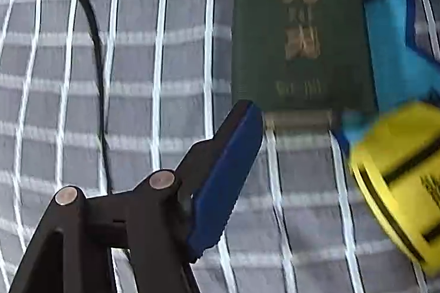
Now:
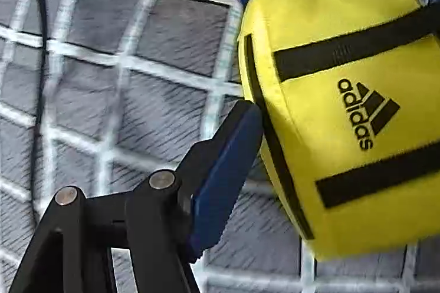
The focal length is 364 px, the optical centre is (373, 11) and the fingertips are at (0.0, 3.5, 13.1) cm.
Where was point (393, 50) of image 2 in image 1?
out of view
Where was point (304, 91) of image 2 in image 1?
[402, 189]
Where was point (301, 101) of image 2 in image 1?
[402, 195]
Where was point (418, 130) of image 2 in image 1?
out of view
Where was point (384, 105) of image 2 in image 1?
out of view
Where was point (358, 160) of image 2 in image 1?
[439, 216]
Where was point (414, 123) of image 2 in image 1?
out of view
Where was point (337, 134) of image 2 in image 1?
[424, 207]
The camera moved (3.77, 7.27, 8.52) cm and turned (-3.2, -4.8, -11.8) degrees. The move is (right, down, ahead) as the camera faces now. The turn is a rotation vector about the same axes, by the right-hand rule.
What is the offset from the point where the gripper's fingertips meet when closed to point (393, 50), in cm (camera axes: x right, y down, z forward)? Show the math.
Same point in image 1: out of view, so can't triangulate
Estimated depth ≈ 12.8 cm
Right of the camera = (x − centre x) × depth ÷ focal length = (393 − 373) × 12.8 ÷ 364 = 0.7 cm
Down from the camera = (y − centre y) × depth ÷ focal length = (50 − 11) × 12.8 ÷ 364 = 1.4 cm
Offset = (right, down, depth) − fingertips = (0.7, 1.4, 12.8) − (0.0, 3.5, 13.1) = (0.7, -2.1, -0.3) cm
Between the fingers? no
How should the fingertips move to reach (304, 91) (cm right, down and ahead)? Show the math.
Same point in image 1: (402, 189)
Lens distortion: large, but it has little effect on this depth
With the camera's turn undone = (402, 189) rotated by (3.2, 4.8, 11.8) degrees = (397, 171)
Shift in x = 397 − 304 = 93 px
Pixels from centre = 397 − 373 = 24 px
Depth = (focal length × move right − pixels from centre × move ahead) ÷ shift = (364 × 3.77 − 24 × 8.52) ÷ 93 = (1372.28 − 204.48) ÷ 93 = 1167.8 ÷ 93 = 12.6 cm
Right of the camera = (x − centre x) × depth ÷ focal length = (304 − 373) × 12.6 ÷ 364 = -2.4 cm
Down from the camera = (y − centre y) × depth ÷ focal length = (91 − 11) × 12.6 ÷ 364 = 2.8 cm
Offset = (right, down, depth) − fingertips = (-2.4, 2.8, 12.6) − (0.0, 3.5, 13.1) = (-2.4, -0.7, -0.5) cm
Between the fingers? maybe
